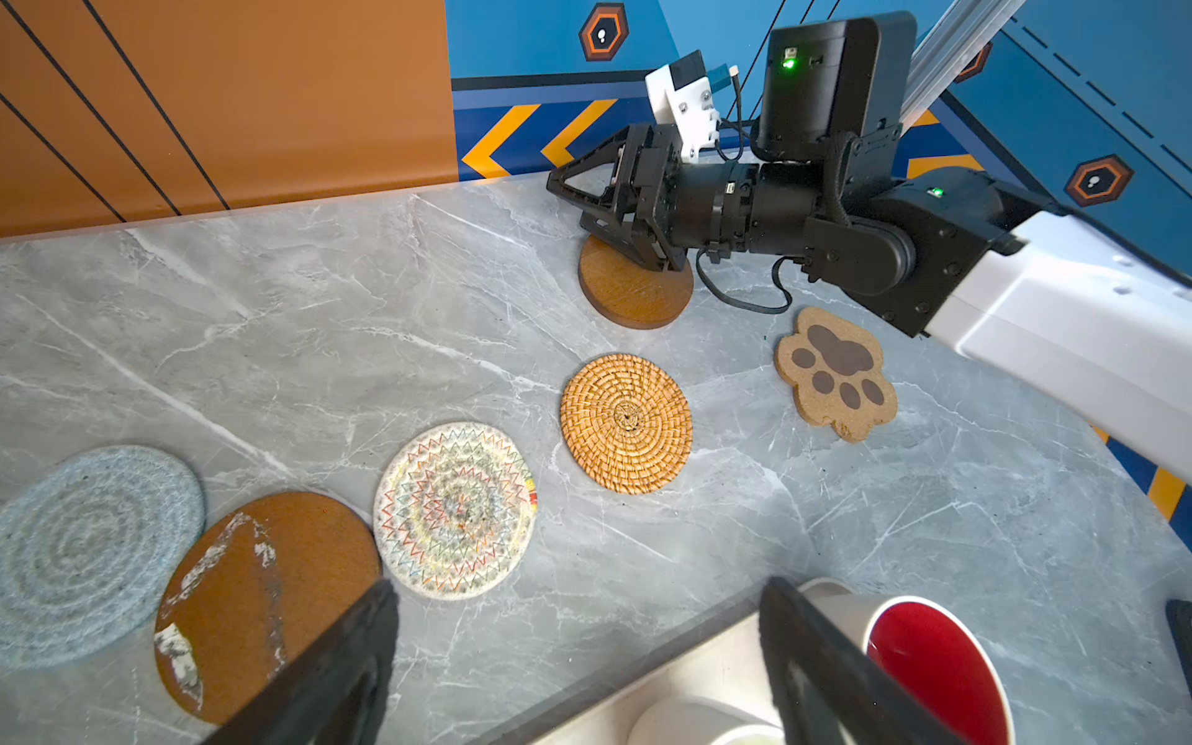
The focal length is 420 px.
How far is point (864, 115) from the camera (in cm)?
21.6
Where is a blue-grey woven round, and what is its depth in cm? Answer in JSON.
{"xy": [90, 554], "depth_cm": 23.3}
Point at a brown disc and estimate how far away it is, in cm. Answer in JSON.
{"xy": [258, 600], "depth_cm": 23.5}
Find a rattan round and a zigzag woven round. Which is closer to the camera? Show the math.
Rattan round: at (626, 423), depth ≈ 32.8 cm
Zigzag woven round: at (458, 510), depth ≈ 27.8 cm
Compare the depths: 27.8 < 32.8
Closer: zigzag woven round
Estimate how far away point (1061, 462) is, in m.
0.402
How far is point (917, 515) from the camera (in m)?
0.349
